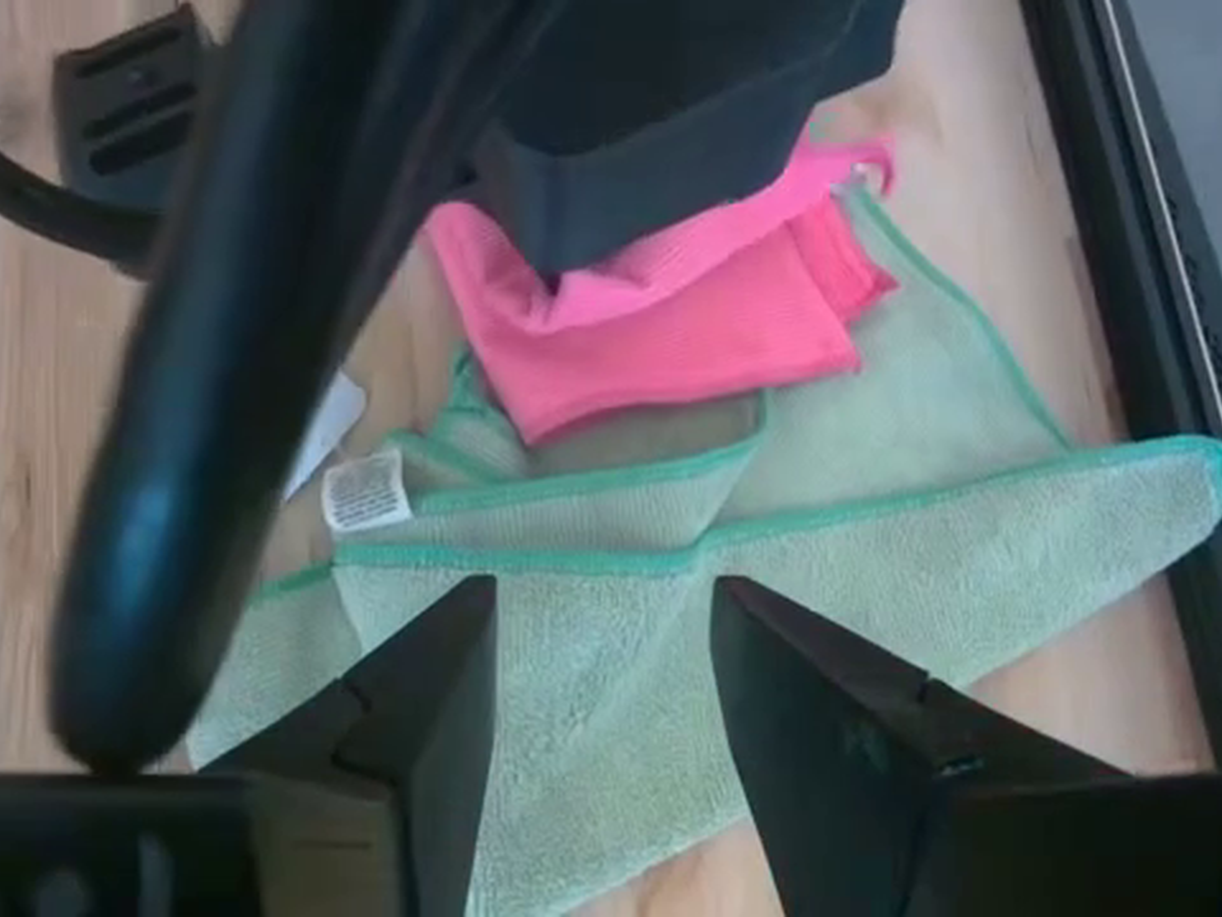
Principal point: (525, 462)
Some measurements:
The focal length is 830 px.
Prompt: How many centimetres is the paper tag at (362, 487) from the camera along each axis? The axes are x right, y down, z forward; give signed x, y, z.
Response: (-4.8, 0.7, 24.0)

